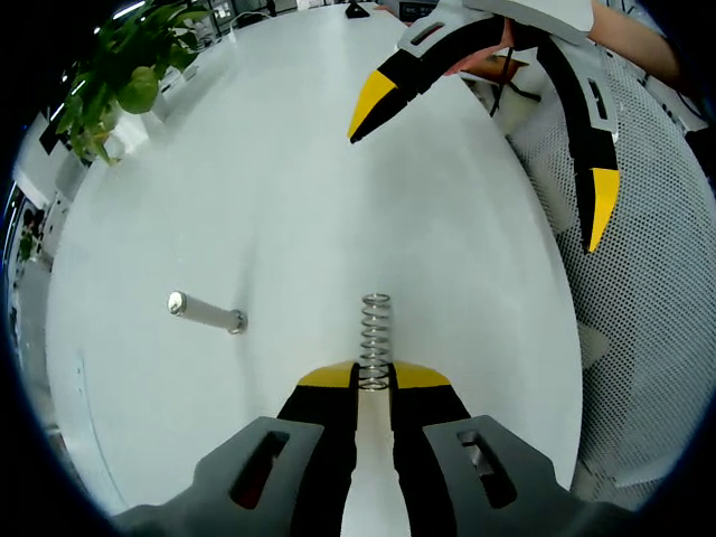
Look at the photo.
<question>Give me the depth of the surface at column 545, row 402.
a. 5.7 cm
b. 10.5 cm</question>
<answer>b</answer>
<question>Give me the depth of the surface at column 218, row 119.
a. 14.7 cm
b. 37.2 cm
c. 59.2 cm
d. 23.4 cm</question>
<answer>d</answer>
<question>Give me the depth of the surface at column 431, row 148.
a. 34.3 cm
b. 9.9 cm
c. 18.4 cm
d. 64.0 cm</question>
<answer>c</answer>
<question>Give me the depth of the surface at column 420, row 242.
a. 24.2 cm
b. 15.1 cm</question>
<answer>b</answer>
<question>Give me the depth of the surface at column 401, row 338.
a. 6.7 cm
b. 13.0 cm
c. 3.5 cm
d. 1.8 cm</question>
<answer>b</answer>
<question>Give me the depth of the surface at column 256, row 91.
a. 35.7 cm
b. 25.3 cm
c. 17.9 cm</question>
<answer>b</answer>
